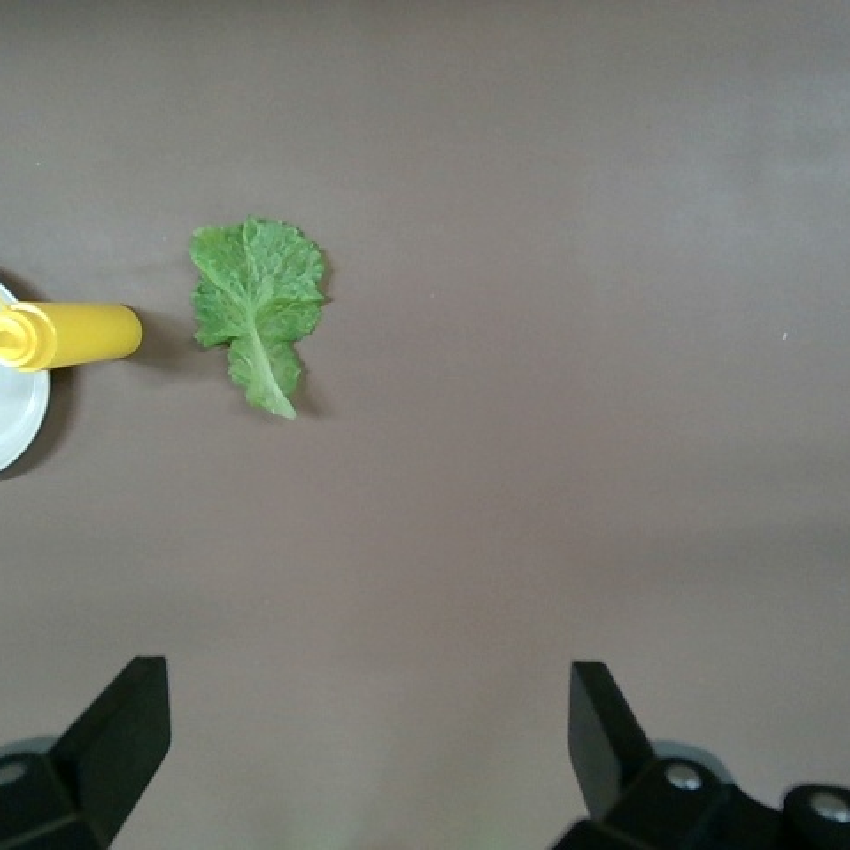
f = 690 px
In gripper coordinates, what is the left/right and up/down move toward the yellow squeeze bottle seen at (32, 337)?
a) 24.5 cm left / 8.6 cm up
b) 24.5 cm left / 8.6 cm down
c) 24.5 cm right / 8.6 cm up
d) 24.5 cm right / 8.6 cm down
a)
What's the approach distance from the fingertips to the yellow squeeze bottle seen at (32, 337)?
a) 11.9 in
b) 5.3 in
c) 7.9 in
a)
